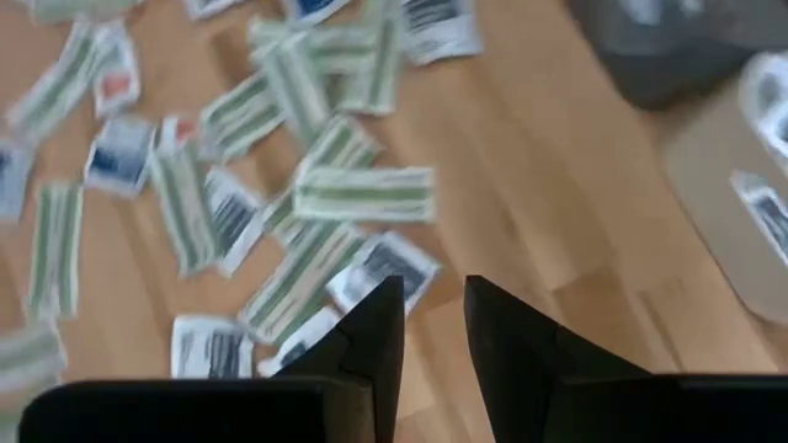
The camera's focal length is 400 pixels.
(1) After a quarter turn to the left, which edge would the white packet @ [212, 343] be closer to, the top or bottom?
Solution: bottom
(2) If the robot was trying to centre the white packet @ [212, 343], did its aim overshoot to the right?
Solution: yes
